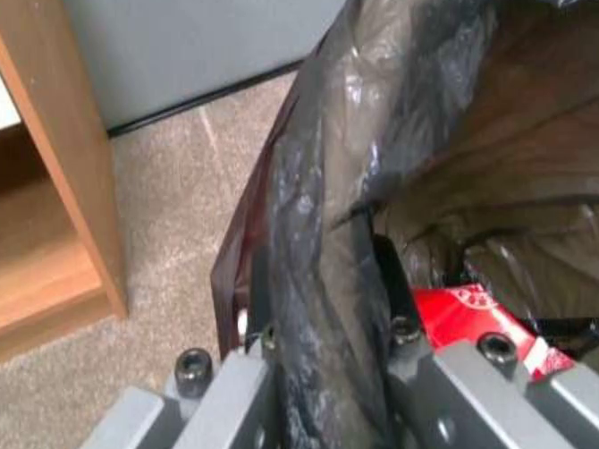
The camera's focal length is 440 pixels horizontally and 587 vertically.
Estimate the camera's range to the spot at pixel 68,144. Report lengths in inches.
19.3
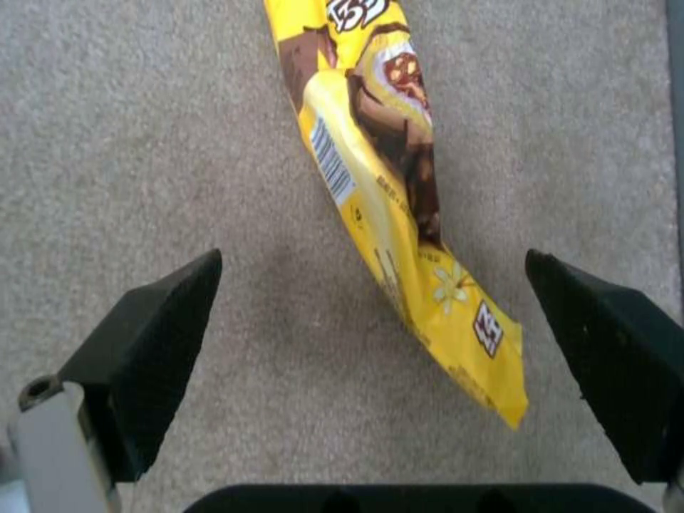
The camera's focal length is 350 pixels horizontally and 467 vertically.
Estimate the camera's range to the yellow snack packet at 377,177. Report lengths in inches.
6.1
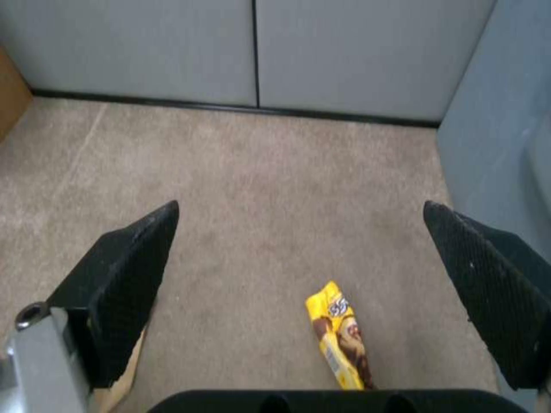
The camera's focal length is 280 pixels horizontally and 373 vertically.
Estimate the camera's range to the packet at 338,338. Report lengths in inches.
15.1
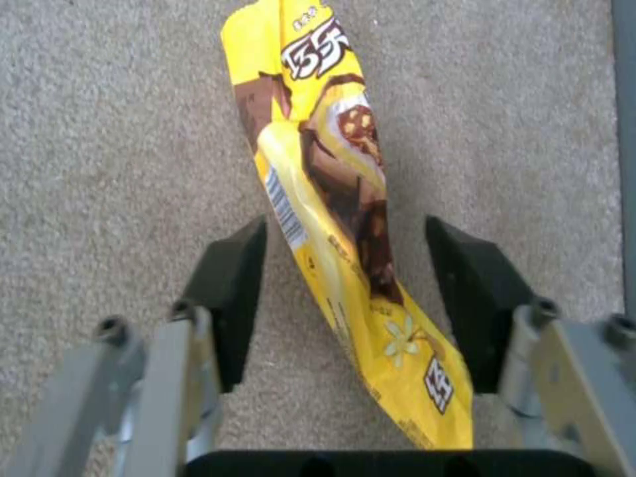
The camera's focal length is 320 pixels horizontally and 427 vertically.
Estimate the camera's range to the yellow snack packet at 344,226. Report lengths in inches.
5.8
